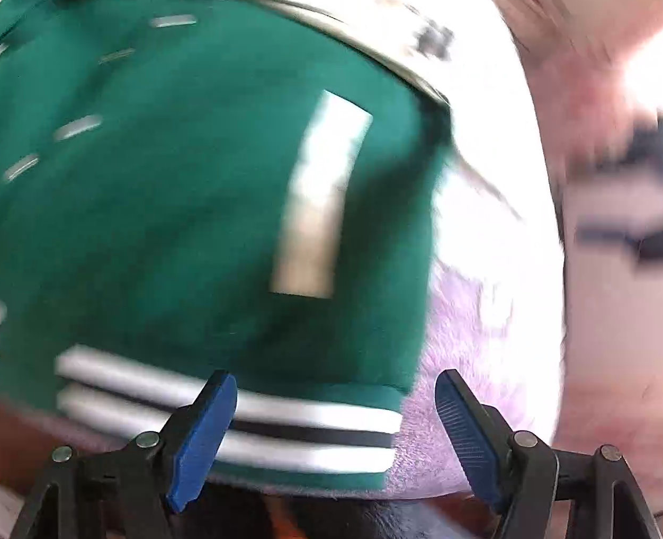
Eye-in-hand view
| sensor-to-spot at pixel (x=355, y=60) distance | 26 centimeters. |
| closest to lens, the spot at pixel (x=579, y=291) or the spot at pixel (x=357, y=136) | The spot at pixel (x=357, y=136). |
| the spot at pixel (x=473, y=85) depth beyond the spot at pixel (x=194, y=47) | 18 centimeters. |
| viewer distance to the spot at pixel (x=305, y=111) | 23 centimeters. |
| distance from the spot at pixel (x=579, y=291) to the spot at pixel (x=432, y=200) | 99 centimeters. |
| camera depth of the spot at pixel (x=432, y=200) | 25 centimeters. |
